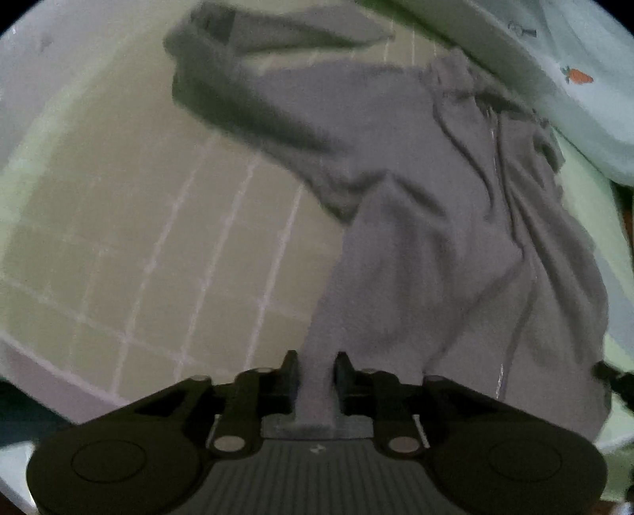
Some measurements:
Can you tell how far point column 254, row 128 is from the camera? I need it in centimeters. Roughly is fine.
19 cm
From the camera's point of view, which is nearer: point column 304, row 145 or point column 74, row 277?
Point column 74, row 277
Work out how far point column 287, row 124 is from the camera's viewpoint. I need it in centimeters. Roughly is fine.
19 cm
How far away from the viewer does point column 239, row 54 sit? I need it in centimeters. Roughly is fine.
22 cm
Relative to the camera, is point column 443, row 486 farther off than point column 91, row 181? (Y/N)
N
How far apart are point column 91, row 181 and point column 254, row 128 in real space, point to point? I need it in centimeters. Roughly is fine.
14 cm
